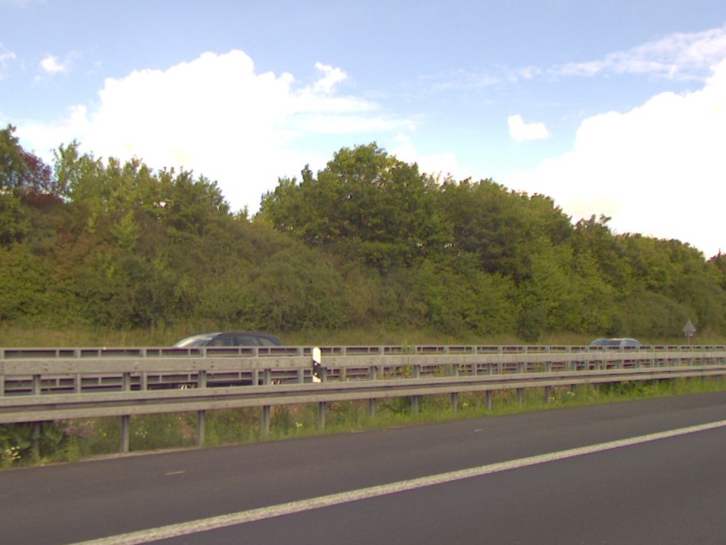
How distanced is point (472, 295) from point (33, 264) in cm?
3244

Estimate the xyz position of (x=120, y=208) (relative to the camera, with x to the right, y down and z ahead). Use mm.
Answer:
(-14611, -3773, 44805)

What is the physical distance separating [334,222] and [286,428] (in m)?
45.2

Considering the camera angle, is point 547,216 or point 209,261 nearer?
point 209,261

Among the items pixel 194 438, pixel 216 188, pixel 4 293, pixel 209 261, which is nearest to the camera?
pixel 194 438

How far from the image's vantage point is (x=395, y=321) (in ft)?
169

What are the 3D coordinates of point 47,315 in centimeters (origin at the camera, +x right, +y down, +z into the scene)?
(-1529, 193, 3525)

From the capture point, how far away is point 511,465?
29.8ft

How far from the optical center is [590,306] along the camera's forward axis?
68700 millimetres

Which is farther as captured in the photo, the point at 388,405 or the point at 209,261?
the point at 209,261

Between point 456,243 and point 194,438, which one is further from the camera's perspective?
point 456,243

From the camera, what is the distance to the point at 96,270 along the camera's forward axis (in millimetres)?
37871

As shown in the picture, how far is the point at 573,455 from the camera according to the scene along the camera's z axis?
33.3 ft

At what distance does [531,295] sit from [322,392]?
51.1m

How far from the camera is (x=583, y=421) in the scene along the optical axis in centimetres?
1426

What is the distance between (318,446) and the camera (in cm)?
1021

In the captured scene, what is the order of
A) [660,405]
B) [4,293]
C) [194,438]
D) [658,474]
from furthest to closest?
[4,293] → [660,405] → [194,438] → [658,474]

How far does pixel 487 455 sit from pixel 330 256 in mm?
42265

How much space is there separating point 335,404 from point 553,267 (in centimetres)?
5038

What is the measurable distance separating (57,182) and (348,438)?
3342 centimetres

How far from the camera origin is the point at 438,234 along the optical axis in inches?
2239

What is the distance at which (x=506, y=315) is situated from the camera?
60.4 meters

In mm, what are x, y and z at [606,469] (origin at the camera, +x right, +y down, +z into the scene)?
(2709, 2151, 8934)
